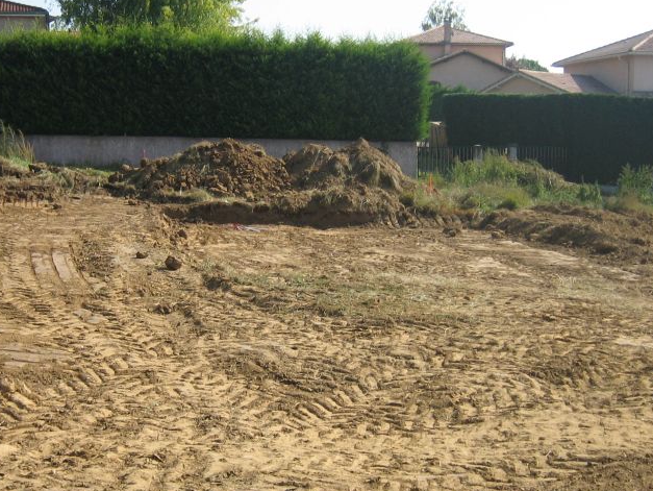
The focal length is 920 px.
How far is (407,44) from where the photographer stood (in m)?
26.4

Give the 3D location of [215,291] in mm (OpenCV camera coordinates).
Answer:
(-1319, 542, 10857)

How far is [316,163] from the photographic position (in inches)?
780

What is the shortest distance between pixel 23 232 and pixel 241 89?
12.4 m

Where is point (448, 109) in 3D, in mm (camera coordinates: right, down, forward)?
(3885, -4332, 30050)

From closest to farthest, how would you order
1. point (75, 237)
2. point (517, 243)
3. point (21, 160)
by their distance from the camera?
1. point (75, 237)
2. point (517, 243)
3. point (21, 160)

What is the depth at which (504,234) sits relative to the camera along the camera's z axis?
1739 centimetres

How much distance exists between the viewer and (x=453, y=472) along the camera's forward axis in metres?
5.93

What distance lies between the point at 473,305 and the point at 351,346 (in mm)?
2459

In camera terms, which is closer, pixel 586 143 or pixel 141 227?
pixel 141 227

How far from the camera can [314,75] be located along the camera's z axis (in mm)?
25579

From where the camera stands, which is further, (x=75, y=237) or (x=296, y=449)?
(x=75, y=237)

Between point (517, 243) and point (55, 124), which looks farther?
point (55, 124)

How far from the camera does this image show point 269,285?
11149mm

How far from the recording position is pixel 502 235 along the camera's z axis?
1720 cm

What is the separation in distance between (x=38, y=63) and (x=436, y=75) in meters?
25.8

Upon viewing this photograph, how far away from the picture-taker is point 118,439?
6177mm

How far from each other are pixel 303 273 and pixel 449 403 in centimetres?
519

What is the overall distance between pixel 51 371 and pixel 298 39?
19555 mm

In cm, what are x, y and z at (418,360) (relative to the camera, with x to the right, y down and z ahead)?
(84, 105, 850)

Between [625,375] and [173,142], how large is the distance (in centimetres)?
1872

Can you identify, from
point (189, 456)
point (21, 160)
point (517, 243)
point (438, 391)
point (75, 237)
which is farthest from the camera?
point (21, 160)

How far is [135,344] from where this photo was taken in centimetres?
848
